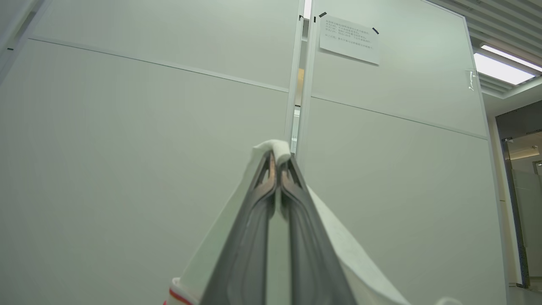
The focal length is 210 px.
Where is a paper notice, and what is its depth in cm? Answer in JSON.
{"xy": [349, 40], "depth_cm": 90.6}
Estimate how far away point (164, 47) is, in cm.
74.9
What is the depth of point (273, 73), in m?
0.806
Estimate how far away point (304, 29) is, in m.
0.886
